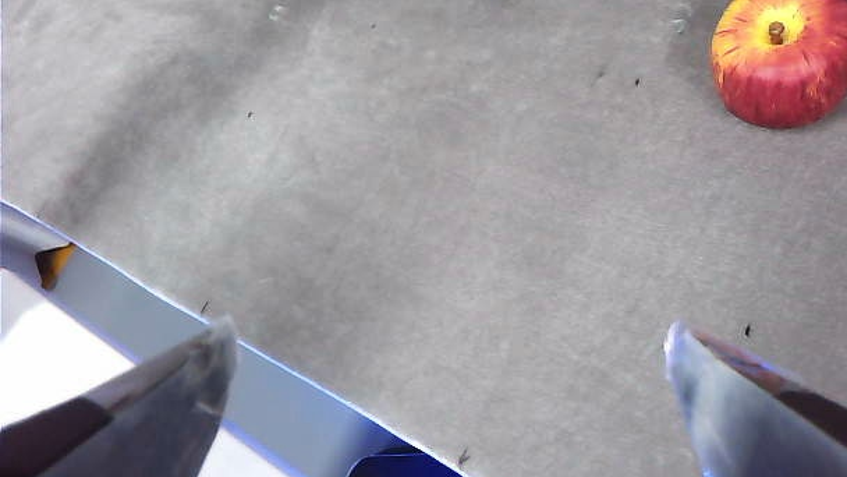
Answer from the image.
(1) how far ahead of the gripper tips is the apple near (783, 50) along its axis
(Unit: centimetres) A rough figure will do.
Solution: about 20 centimetres
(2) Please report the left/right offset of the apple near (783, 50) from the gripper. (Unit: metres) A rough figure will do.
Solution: right 0.16 metres
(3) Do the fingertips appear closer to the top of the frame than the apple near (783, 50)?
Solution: no
